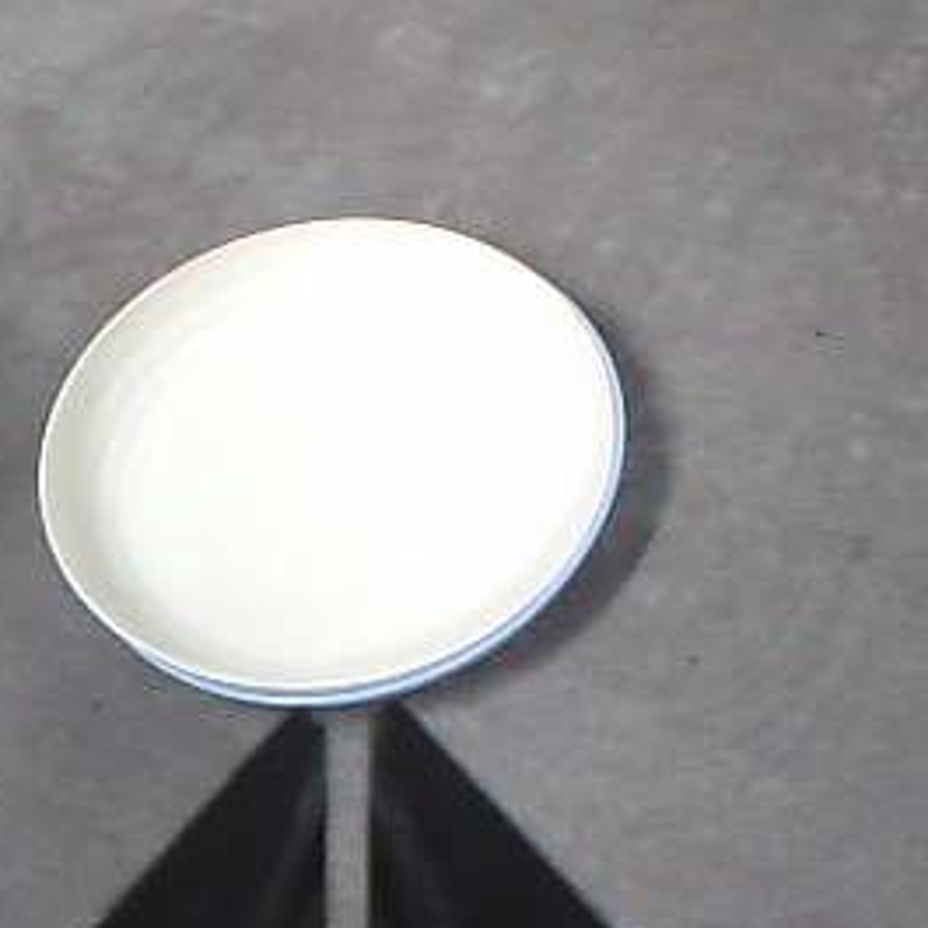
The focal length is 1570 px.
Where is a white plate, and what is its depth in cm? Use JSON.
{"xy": [330, 456], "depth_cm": 56.5}
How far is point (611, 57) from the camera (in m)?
0.671
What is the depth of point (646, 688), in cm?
48.8
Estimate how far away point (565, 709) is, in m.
0.490
